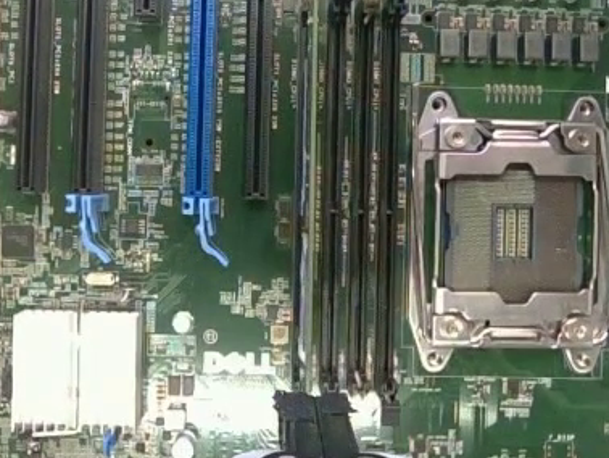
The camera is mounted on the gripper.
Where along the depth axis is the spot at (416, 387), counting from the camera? It's 241 mm away.
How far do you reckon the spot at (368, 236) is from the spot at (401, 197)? Somewhere around 19 mm.
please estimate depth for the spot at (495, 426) Its depth is about 243 mm.
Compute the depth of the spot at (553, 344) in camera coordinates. It's 238 mm away.
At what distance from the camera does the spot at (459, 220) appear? Around 235 mm.
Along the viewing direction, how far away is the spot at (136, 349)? 227 mm or so.
